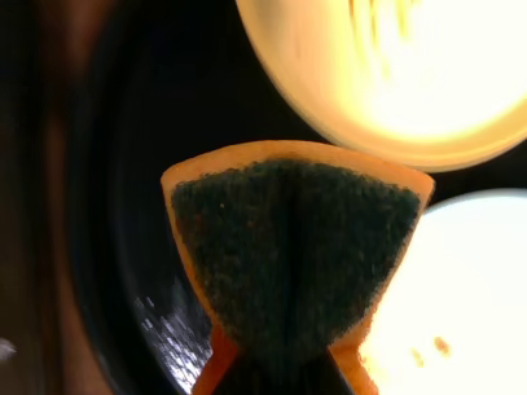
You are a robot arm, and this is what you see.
Q: Can you tell whether the dark sponge is farther from the camera or closer to it than the yellow plate at pixel (426, 64)?
A: closer
Q: Must the yellow plate at pixel (426, 64) go left or right to be in the horizontal centre of the picture?
A: left
Q: Estimate the width of the dark sponge: is it below 8 centimeters? Reply YES or NO.
A: YES
Q: The yellow plate at pixel (426, 64) stays put; if you carried the dark sponge there, would you move it right or left across the image?
A: right
Q: Starting from the dark sponge, which way in the image do you go to reach the yellow plate at pixel (426, 64): up or down?
A: up
